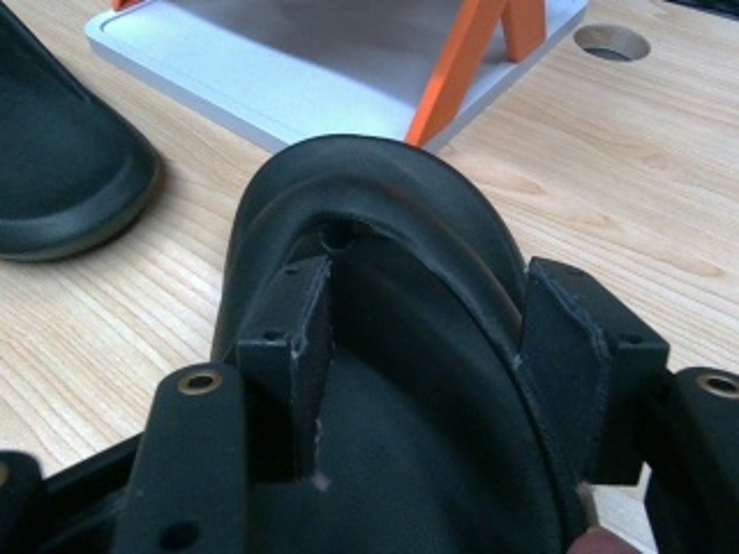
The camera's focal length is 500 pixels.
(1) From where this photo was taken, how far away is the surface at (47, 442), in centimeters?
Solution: About 16.7 cm from the camera.
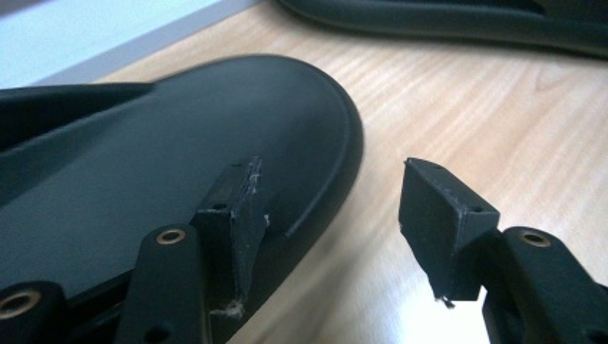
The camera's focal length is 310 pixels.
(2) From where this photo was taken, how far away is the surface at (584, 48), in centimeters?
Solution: About 19.2 cm from the camera.
